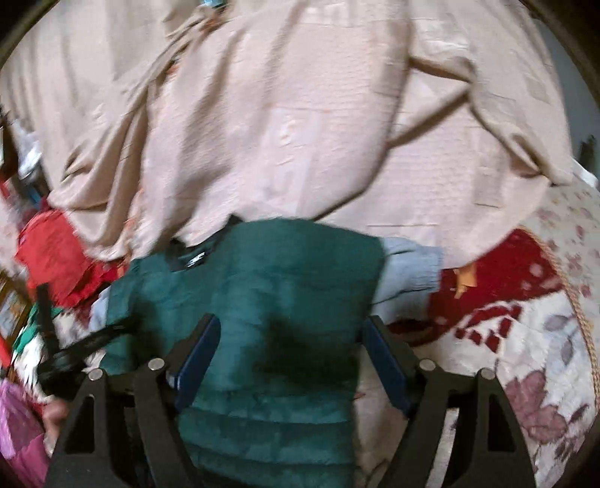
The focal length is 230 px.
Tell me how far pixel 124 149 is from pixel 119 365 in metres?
0.436

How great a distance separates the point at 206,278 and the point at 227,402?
0.565 feet

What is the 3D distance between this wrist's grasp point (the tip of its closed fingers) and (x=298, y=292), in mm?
123

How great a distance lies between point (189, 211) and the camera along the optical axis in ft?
1.345

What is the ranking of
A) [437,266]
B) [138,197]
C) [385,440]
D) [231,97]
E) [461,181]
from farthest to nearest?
[138,197], [231,97], [461,181], [437,266], [385,440]

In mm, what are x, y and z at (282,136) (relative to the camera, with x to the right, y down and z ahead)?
(-13, -193, 335)

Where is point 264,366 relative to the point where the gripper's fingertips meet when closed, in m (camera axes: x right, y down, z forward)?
(-0.029, 0.080, 0.097)

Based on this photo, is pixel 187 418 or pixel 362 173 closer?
pixel 187 418

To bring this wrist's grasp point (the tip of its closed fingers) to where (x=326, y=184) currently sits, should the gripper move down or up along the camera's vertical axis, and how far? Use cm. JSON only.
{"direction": "up", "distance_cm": 13.9}

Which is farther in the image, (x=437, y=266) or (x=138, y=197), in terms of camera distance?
(x=138, y=197)

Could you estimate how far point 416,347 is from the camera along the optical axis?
0.237 metres

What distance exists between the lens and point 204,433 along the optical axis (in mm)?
185

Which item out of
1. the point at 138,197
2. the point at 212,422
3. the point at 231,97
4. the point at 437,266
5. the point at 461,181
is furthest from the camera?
the point at 138,197

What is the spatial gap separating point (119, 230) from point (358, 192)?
0.569 meters

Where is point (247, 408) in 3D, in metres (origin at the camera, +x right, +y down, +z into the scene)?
(-0.046, 0.163, 0.206)

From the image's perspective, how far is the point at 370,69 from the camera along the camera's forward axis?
0.712 feet

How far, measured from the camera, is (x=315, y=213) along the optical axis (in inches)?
13.37

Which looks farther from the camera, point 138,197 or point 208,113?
point 138,197

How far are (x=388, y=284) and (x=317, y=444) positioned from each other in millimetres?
191

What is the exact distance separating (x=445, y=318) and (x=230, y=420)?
29.8 cm

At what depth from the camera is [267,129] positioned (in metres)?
0.342

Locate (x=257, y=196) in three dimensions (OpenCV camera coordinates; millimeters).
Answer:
(-53, -98, 369)

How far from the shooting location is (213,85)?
30.7 centimetres

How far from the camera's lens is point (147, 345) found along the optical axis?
0.291 metres

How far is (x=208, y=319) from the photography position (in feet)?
0.339

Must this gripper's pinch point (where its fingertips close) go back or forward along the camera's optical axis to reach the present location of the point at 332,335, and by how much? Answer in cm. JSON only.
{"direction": "forward", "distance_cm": 9.9}

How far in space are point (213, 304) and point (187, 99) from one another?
1.141 feet
